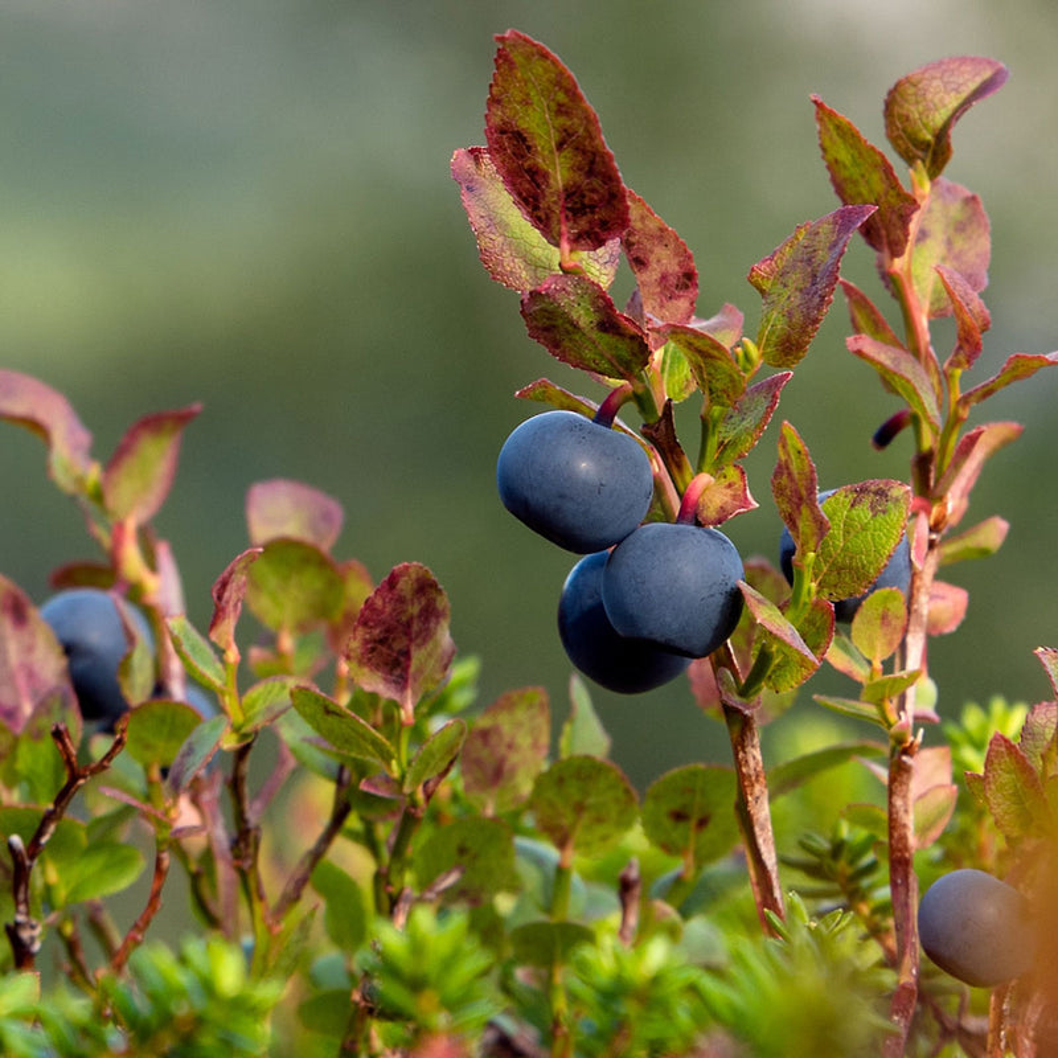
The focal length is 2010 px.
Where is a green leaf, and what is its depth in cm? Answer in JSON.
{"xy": [552, 147], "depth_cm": 10.7}
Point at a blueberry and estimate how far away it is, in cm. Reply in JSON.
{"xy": [574, 480], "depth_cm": 11.2}
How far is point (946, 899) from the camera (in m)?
0.109
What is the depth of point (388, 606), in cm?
11.9
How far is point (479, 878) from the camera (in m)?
0.129
